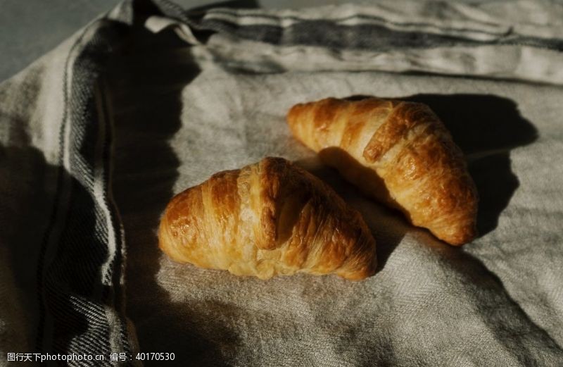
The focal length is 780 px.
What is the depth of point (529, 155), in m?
0.575
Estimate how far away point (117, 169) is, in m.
0.548
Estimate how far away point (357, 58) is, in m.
0.613
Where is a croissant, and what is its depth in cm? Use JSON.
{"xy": [268, 225], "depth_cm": 45.8}
